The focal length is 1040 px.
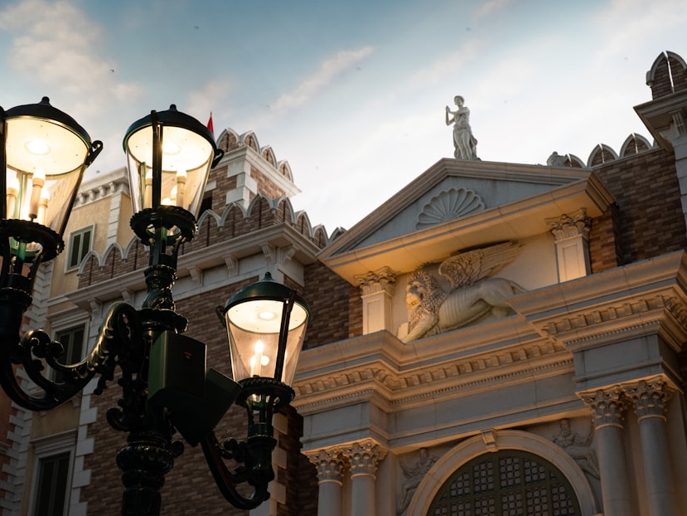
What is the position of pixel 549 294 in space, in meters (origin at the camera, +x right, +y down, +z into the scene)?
(2.65, 0.47, 13.35)

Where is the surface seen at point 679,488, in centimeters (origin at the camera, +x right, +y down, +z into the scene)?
(398, 273, 1229)

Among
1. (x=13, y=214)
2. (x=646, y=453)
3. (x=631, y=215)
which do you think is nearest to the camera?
(x=13, y=214)

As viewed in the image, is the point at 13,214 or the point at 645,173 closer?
the point at 13,214

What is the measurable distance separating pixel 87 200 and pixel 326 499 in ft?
39.7

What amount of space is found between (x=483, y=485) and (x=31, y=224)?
9493mm

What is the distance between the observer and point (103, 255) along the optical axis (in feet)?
71.6

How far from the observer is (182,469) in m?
16.5

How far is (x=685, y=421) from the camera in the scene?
12.8 meters

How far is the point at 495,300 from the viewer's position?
48.5ft

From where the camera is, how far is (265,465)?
259 inches

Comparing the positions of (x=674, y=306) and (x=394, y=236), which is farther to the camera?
(x=394, y=236)

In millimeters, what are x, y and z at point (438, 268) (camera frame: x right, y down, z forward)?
(1467, 160, 15984)

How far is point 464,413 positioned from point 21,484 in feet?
31.6

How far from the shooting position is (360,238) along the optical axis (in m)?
16.4

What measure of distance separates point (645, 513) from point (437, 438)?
10.5 ft

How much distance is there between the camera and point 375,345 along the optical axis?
14.5 meters

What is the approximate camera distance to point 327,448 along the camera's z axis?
14750 millimetres

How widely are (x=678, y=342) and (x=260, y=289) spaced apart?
824 cm

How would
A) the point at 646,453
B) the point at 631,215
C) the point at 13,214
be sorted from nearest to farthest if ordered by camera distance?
the point at 13,214, the point at 646,453, the point at 631,215

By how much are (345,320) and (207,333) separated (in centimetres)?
247

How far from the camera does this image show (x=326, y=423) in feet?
49.2

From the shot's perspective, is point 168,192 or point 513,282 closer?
point 168,192
